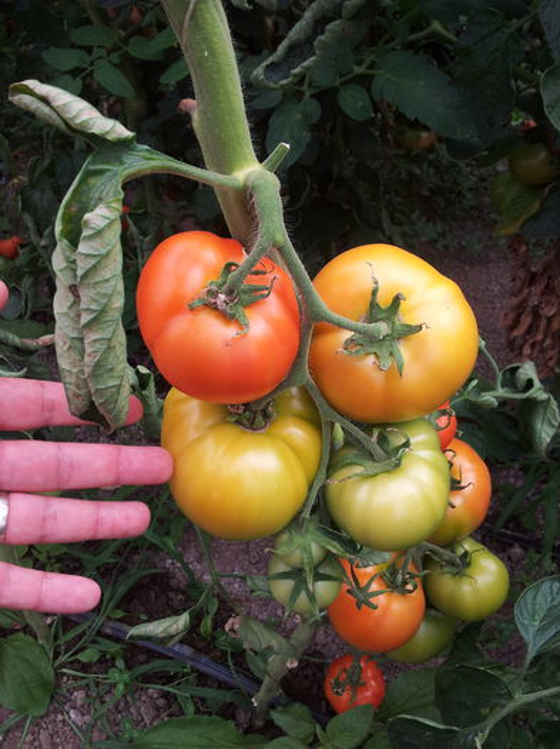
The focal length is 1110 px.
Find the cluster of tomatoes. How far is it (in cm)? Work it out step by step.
Position in the image: (287, 432)
Endpoints: (201, 231), (453, 634)
Size in pixels = √((453 − 201)² + (634 − 231)²) = 475 px
Physical size ≈ 20.8 cm
Distance from the camera = focal length × physical size ÷ size in pixels = 1110 × 20.8 ÷ 475 = 48.6 cm
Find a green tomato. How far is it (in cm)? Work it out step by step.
Position in the image: (393, 494)
Endpoints: (346, 532), (442, 454)
Size in pixels = √((442 − 346)² + (532 − 454)²) = 124 px
Physical size ≈ 5.4 cm
Distance from the camera = focal length × physical size ÷ size in pixels = 1110 × 5.4 ÷ 124 = 48.3 cm
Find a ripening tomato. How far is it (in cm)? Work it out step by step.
Position in the image: (418, 350)
Endpoints: (378, 244), (405, 420)
Size in pixels = √((405 − 378)² + (420 − 244)²) = 178 px
Physical size ≈ 7.7 cm
Distance from the camera = focal length × physical size ÷ size in pixels = 1110 × 7.7 ÷ 178 = 48.0 cm
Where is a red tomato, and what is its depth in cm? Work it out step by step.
Position in the image: (208, 330)
Endpoints: (153, 253), (274, 387)
Size in pixels = √((274 − 153)² + (387 − 253)²) = 181 px
Physical size ≈ 7.3 cm
Distance from the camera = focal length × physical size ÷ size in pixels = 1110 × 7.3 ÷ 181 = 44.8 cm
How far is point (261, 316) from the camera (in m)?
0.446
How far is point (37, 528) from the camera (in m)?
0.594
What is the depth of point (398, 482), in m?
0.484
